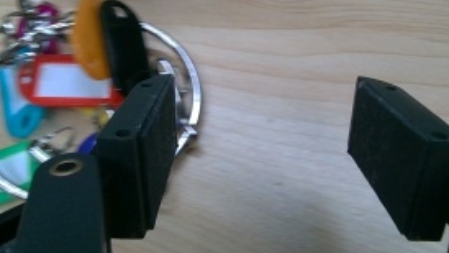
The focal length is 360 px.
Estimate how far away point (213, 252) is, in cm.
11.9
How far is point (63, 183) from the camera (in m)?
0.06
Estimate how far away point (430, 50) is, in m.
0.16
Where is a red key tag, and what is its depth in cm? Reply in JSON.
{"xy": [56, 86], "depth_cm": 14.1}
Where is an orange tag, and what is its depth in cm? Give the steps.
Pixel: (87, 43)
Edge pixels: (72, 36), (103, 33)
Span in pixels = sqrt((103 - 72)^2 + (36 - 33)^2) = 31 px
Actual span: about 1.2 cm
Distance = focal length * actual span / span in pixels = 360 * 1.2 / 31 = 13.9 cm
